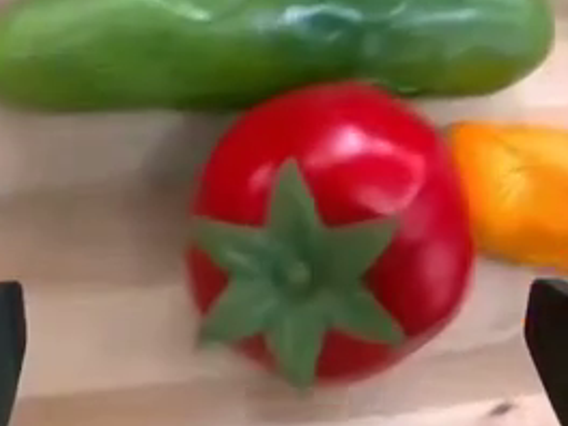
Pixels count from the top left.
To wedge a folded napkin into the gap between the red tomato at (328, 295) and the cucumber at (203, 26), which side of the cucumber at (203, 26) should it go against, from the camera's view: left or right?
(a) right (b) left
(a)

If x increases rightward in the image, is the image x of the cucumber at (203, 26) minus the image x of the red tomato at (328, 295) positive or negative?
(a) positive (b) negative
(b)

